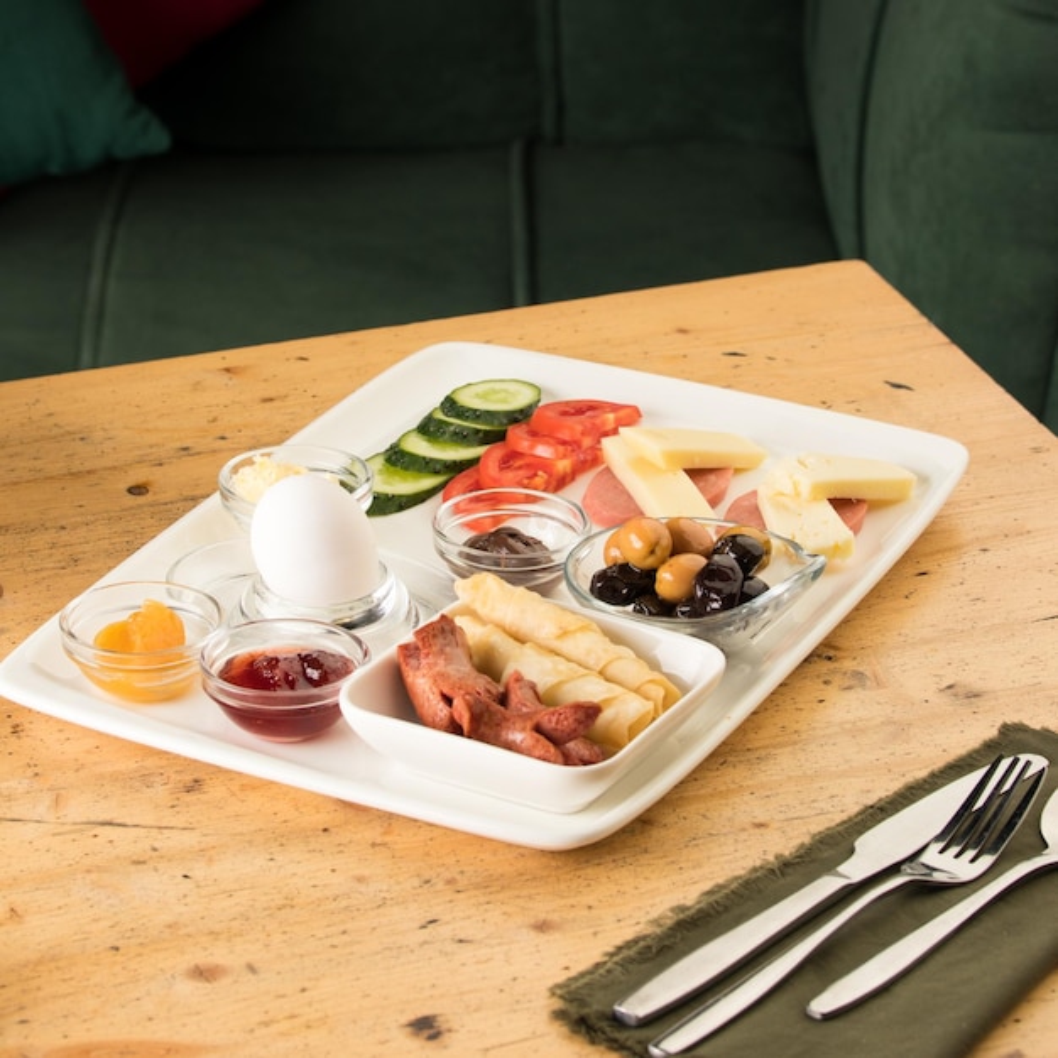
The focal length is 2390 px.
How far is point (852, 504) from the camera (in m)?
1.062
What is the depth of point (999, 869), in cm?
81.9
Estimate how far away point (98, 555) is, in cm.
104.7
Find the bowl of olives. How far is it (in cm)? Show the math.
Location: (693, 575)
Edges: (565, 568), (812, 582)
Apparent size = sqrt((812 - 565)^2 + (582 - 568)^2) = 247 px
Physical size: about 9.8 cm
Depth = focal length * physical size / apparent size = 2390 * 9.8 / 247 = 94.8 cm
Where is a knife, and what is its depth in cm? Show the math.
Location: (798, 903)
Edges: (622, 1021), (984, 771)
Apparent size = sqrt((984 - 622)^2 + (1021 - 771)^2) = 440 px
Physical size: about 14.6 cm
Depth = focal length * physical size / apparent size = 2390 * 14.6 / 440 = 79.3 cm
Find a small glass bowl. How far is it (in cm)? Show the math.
Location: (720, 624)
Edges: (568, 583), (801, 594)
Apparent size = sqrt((801 - 568)^2 + (594 - 583)^2) = 233 px
Physical size: about 9.2 cm
Depth = focal length * physical size / apparent size = 2390 * 9.2 / 233 = 94.4 cm
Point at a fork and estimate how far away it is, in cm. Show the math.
Location: (925, 867)
Edges: (654, 1057), (1043, 776)
Apparent size = sqrt((1043 - 654)^2 + (1057 - 776)^2) = 480 px
Physical size: about 16.5 cm
Depth = focal length * physical size / apparent size = 2390 * 16.5 / 480 = 82.2 cm
